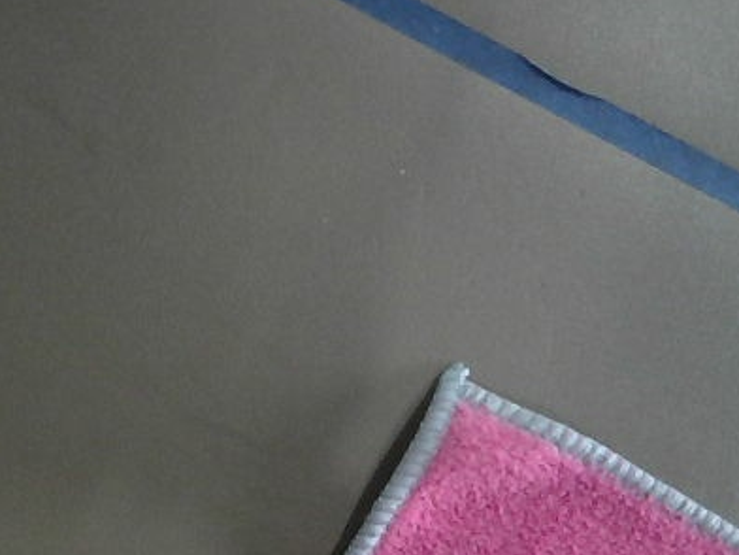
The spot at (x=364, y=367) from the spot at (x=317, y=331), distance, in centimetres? about 1.5 centimetres
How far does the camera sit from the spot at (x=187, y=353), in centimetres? about 21.2 centimetres
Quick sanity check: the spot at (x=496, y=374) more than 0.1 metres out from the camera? yep
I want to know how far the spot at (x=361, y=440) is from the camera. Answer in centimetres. about 21.8 centimetres
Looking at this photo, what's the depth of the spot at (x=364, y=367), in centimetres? about 22.1 centimetres
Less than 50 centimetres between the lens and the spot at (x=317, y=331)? yep
